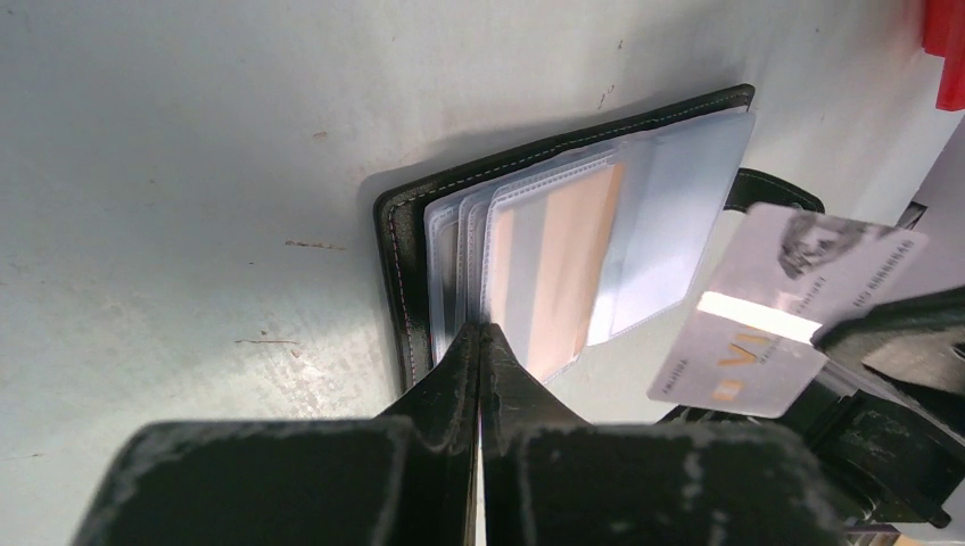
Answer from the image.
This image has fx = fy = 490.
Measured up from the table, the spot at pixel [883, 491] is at 5.1 in.
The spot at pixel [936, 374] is 4.1 in above the table.
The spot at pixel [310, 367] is 0.0 in above the table.
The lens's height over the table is 4.0 in.
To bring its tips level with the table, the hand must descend 0.6 in.
